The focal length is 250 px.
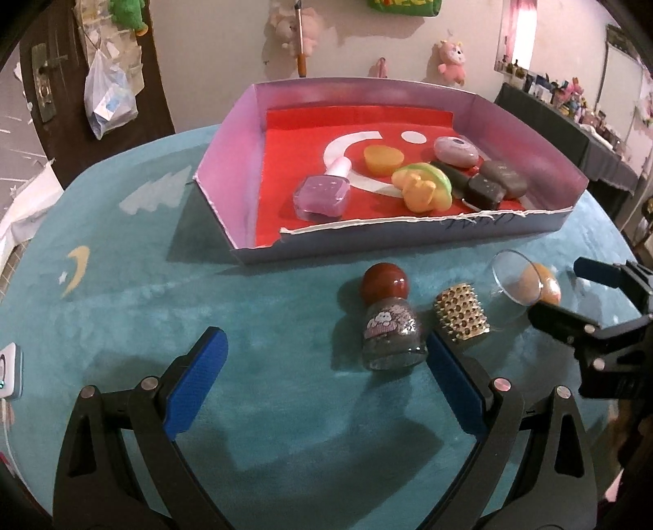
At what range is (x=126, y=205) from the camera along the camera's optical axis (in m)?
0.209

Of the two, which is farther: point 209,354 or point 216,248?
point 216,248

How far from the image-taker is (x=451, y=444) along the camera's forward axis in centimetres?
8.7

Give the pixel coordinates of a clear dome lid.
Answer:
(506, 281)

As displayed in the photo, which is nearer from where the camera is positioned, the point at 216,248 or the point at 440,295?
the point at 440,295

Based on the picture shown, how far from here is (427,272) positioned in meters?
0.151

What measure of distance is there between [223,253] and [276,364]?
0.281ft

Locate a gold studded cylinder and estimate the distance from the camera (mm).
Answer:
(462,313), 110 mm

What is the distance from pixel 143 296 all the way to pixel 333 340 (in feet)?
0.435

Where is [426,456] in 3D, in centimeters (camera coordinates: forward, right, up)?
(8.5, 4.9, -9.3)

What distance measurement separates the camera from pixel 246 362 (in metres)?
0.118

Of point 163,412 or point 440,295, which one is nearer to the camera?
point 163,412

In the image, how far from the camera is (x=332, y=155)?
239 millimetres

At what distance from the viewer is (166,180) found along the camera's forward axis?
0.230 meters

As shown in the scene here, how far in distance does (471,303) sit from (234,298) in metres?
0.132

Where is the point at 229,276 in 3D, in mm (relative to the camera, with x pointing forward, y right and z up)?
(151, -59, -10)

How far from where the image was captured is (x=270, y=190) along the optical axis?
201mm

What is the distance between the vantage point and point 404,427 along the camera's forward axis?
0.096m

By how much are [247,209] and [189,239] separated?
52 millimetres

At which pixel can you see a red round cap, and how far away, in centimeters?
(385, 283), 12.0 centimeters
